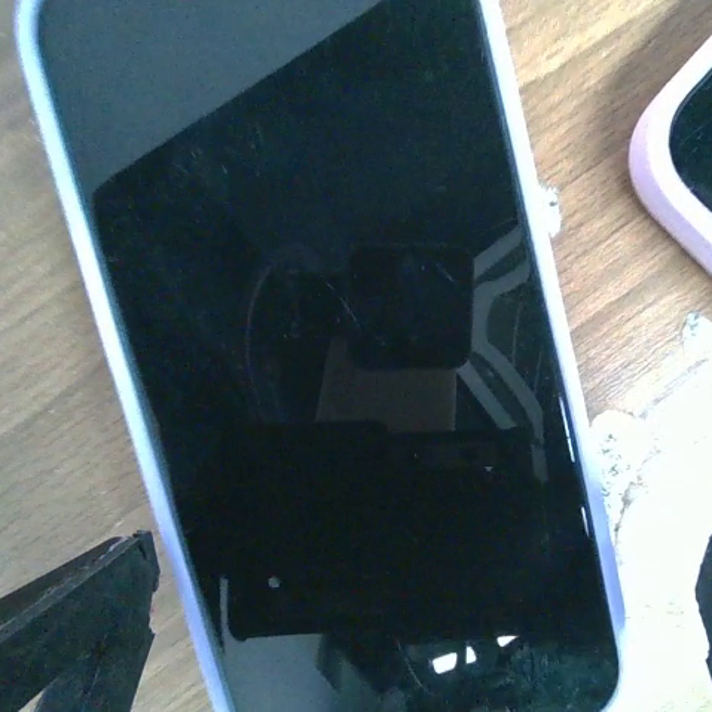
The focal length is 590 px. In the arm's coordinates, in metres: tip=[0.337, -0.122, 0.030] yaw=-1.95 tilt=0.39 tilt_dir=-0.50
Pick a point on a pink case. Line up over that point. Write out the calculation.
Pink case: pixel (665, 195)
Where the gripper would land: (421, 545)
Error right in the image ≈ 0.042 m
Error up in the image ≈ 0.061 m
Image right, in the arm's axes = (cos(yaw), sin(yaw)) = (cos(-1.95), sin(-1.95)) = (-0.370, -0.929)
Image up, in the arm's axes = (-sin(yaw), cos(yaw)) = (0.929, -0.370)
Move = error right × image right + error up × image up = 0.042 × (-0.370, -0.929) + 0.061 × (0.929, -0.370) = (0.041, -0.062) m
New position = tip + move = (0.337, -0.122) + (0.041, -0.062) = (0.378, -0.184) m
Length of the move = √(0.041² + (-0.062)²) = 0.074 m
Lined up before moving (within 0.02 m)? 0.074 ≥ 0.02, so no
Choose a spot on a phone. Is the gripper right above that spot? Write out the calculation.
Phone: pixel (298, 180)
Where the gripper would land: (421, 545)
Error right in the image ≈ -0.020 m
Error up in the image ≈ 0.065 m
Image right, in the arm's axes = (cos(yaw), sin(yaw)) = (cos(-1.95), sin(-1.95)) = (-0.370, -0.929)
Image up, in the arm's axes = (-sin(yaw), cos(yaw)) = (0.929, -0.370)
Move = error right × image right + error up × image up = -0.020 × (-0.370, -0.929) + 0.065 × (0.929, -0.370) = (0.068, -0.005) m
New position = tip + move = (0.337, -0.122) + (0.068, -0.005) = (0.405, -0.127) m
Length of the move = √(0.068² + (-0.005)²) = 0.068 m
Lined up (within 0.02 m)? 0.068 ≥ 0.02, so no
